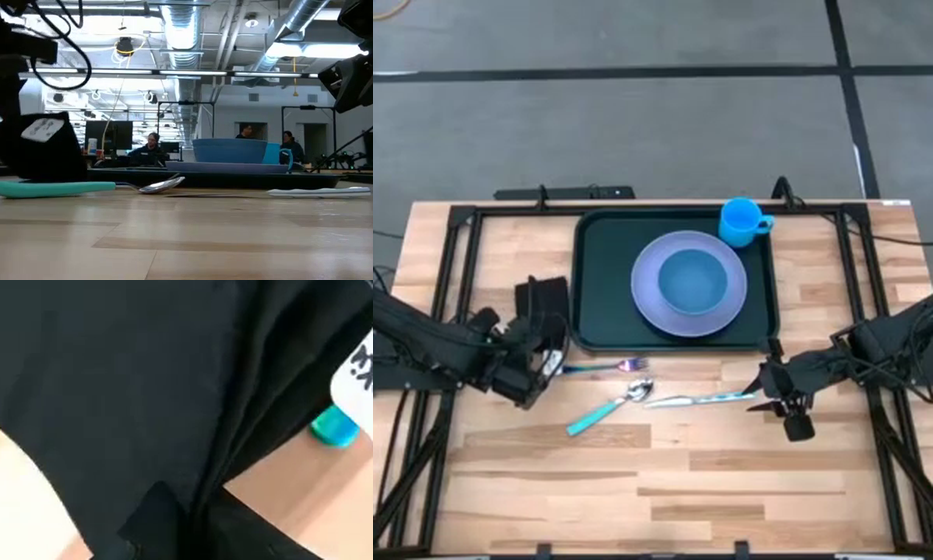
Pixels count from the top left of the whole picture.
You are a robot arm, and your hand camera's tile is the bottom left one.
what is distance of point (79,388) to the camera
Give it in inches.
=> approx. 8.0in
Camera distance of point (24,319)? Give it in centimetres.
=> approx. 21.8cm
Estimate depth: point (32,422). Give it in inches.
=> approx. 8.4in
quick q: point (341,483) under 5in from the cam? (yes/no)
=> no
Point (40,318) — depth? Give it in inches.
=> approx. 8.5in
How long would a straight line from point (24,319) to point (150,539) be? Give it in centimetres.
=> approx. 18.1cm
